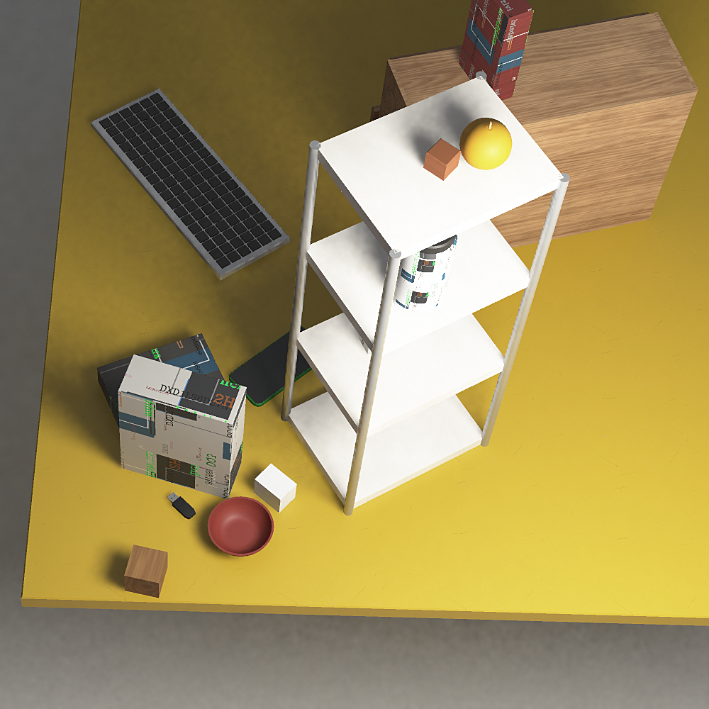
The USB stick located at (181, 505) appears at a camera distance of 2.47 m.
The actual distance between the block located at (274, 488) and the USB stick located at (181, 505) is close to 0.13 m.
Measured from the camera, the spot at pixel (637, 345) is 2.69 m away.
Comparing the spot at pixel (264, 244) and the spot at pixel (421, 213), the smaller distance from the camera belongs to the spot at pixel (421, 213).
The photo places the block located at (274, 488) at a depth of 2.46 m.
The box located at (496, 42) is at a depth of 2.43 m.
